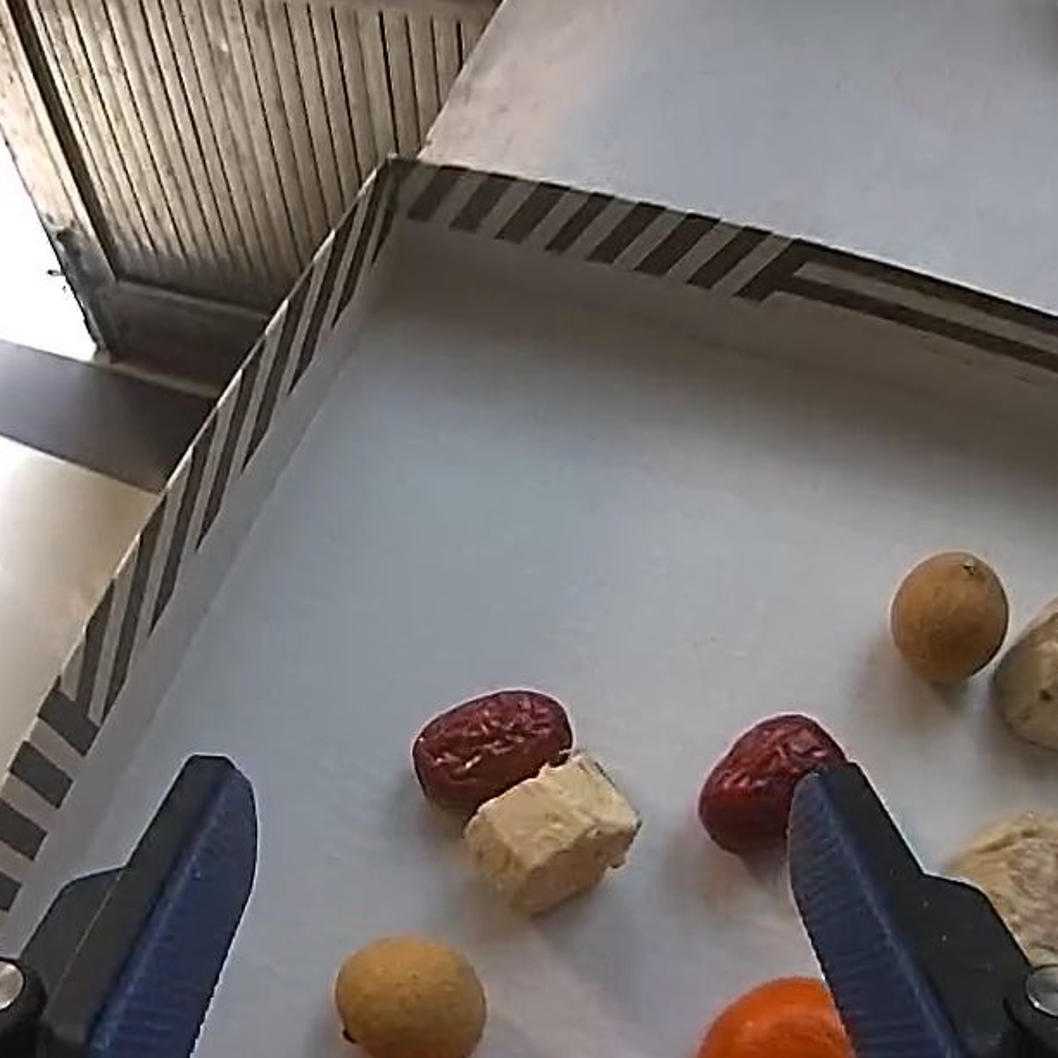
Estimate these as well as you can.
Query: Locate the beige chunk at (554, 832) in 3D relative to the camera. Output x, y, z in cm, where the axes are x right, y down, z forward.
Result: (0.6, 4.9, 16.8)
